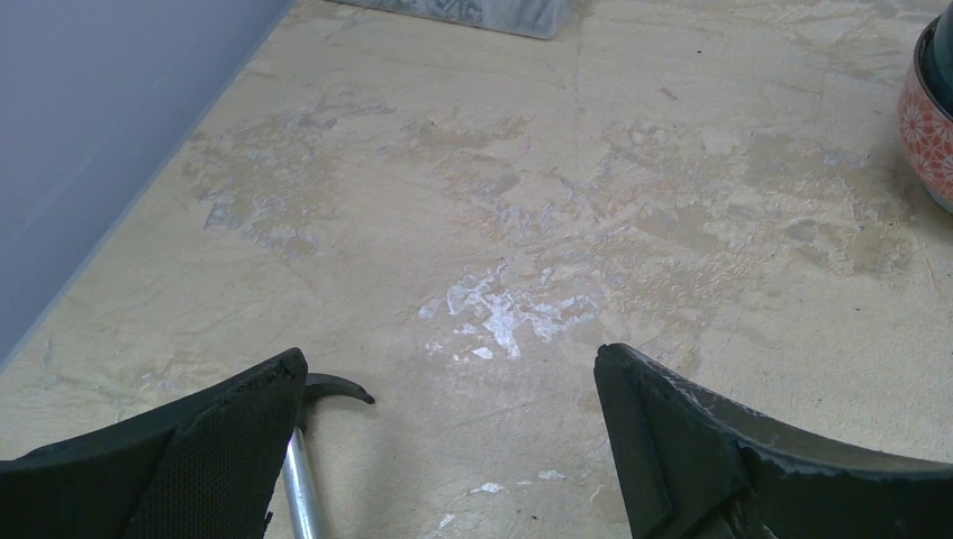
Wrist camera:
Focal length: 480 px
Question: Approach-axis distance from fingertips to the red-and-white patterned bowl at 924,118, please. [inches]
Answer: 3 in from the fingertips.

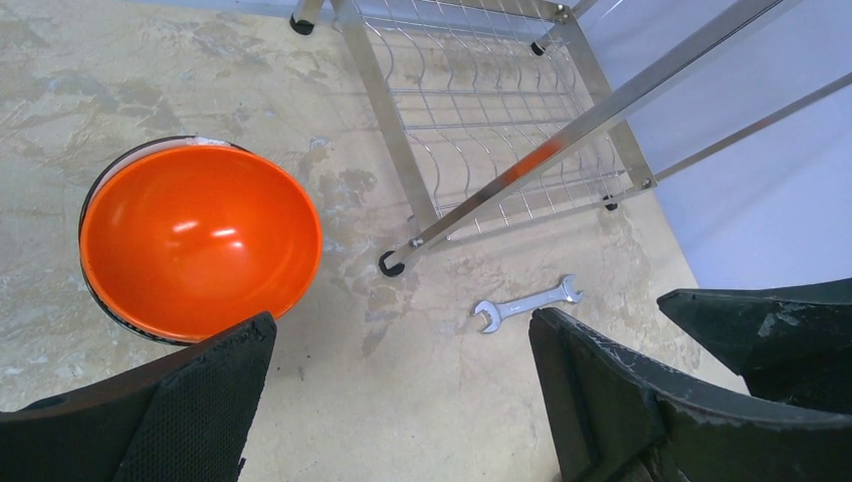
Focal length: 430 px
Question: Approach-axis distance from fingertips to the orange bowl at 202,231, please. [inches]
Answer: 4 in from the fingertips.

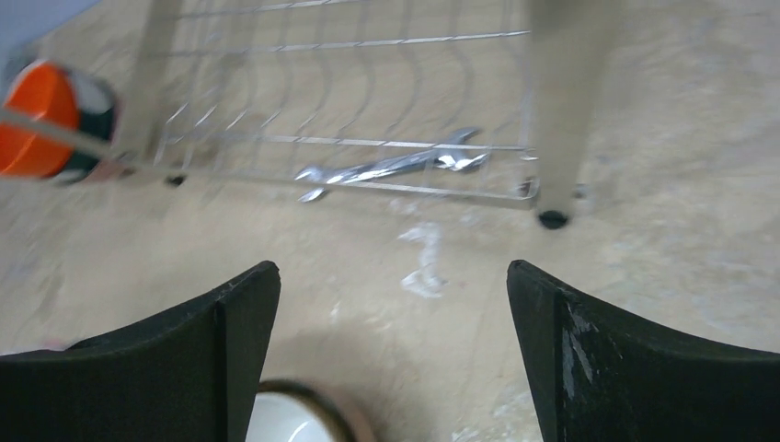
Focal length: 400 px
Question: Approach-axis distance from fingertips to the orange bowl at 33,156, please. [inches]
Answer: 7 in from the fingertips.

